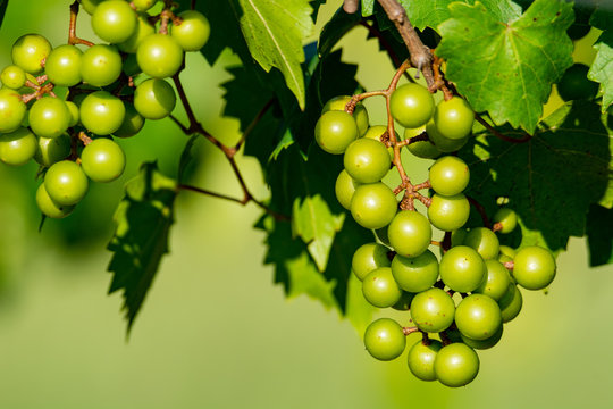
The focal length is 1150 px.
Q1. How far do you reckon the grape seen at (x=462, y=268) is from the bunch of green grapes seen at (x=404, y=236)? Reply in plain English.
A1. Straight line: 0.027 m.

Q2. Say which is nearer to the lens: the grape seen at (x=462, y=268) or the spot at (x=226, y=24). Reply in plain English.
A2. Looks like the grape seen at (x=462, y=268).

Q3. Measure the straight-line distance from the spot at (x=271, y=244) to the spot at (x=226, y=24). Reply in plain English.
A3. Around 0.162 m.

